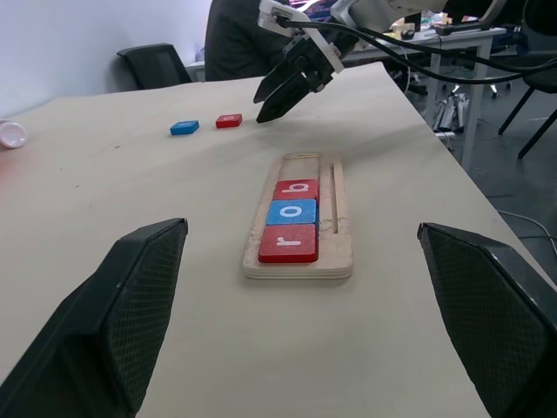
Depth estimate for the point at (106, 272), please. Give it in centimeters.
6.6 cm
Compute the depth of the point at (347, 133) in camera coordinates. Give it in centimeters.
34.7 cm
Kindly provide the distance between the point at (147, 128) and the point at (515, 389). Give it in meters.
0.498 m
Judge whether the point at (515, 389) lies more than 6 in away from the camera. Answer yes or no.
no
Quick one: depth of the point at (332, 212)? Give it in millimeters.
216 mm
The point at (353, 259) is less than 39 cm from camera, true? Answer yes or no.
yes
